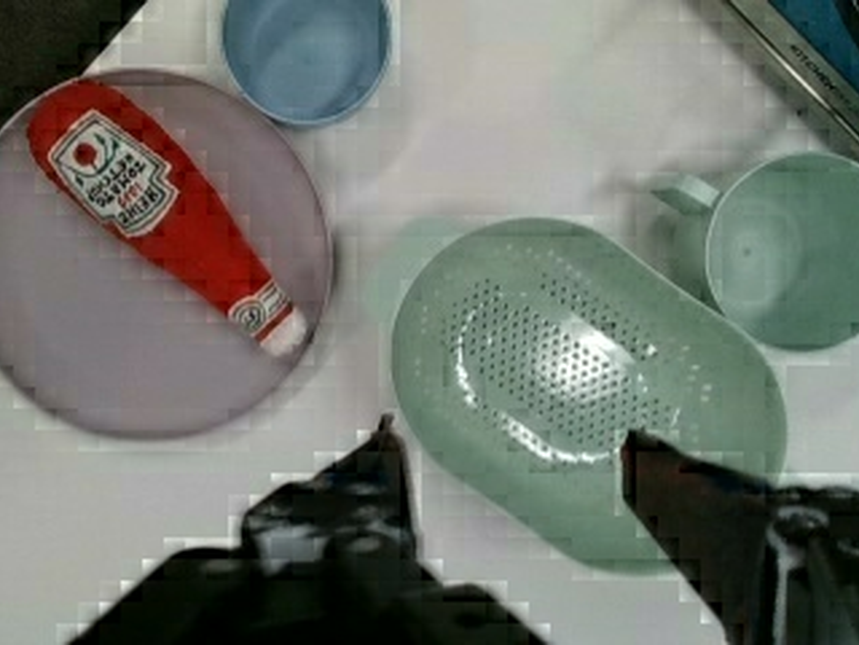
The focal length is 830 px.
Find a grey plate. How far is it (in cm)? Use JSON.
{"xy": [71, 307], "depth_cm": 57.0}
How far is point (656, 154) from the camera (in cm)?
59.3
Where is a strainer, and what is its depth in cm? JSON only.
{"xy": [583, 385], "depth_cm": 56.2}
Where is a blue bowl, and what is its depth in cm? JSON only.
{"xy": [307, 52], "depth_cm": 57.0}
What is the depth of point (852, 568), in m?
0.107
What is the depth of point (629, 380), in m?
0.558
